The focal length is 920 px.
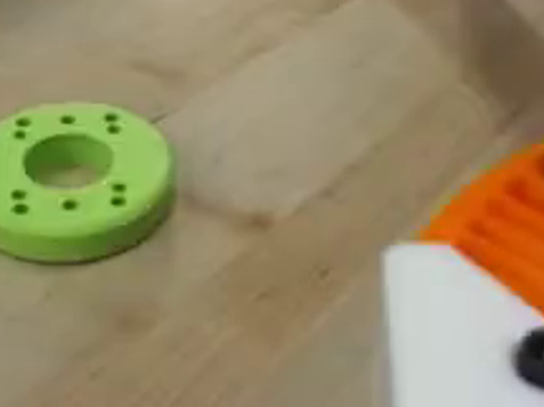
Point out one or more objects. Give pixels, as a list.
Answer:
- flat green ring disc (69,180)

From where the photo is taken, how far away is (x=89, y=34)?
514 mm

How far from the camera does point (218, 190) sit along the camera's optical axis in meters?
0.42

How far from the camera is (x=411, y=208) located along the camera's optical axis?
423 millimetres

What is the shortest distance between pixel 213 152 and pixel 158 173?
5.0 centimetres

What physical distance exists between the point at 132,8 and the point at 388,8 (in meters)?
0.15

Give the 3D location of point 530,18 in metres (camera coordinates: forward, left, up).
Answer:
(0.563, -0.162, 0.116)

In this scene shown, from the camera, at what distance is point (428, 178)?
44.2cm

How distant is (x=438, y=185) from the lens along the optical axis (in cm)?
43.7

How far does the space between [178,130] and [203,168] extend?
0.102 ft

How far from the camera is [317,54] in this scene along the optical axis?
1.690 feet

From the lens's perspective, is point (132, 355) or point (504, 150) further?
point (504, 150)

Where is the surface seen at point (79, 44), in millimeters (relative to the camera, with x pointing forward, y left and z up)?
(507, 104, 87)

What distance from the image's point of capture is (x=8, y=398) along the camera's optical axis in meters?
0.34

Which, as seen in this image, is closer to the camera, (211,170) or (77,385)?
(77,385)

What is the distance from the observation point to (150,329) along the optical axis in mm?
362

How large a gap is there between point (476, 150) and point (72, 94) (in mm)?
206
